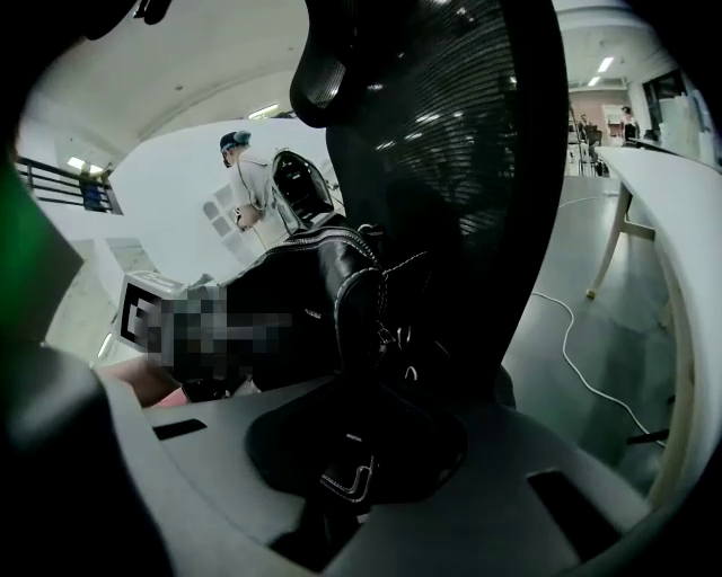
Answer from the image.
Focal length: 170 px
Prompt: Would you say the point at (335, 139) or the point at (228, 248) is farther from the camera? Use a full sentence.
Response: For the point at (335, 139) versus the point at (228, 248), the deeper object is the point at (228, 248).

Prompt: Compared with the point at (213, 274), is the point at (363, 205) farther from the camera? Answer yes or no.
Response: no

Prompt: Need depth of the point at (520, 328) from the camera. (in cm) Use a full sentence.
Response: Seen from the camera, the point at (520, 328) lies at a depth of 64.6 cm.

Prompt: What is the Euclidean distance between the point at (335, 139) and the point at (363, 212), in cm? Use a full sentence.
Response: The straight-line distance between the point at (335, 139) and the point at (363, 212) is 19.1 cm.

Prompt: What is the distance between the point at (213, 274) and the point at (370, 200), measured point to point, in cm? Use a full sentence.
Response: The vector from the point at (213, 274) to the point at (370, 200) has a length of 259.6 cm.

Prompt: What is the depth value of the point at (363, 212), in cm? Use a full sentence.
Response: The point at (363, 212) sits 30.8 cm from the camera.

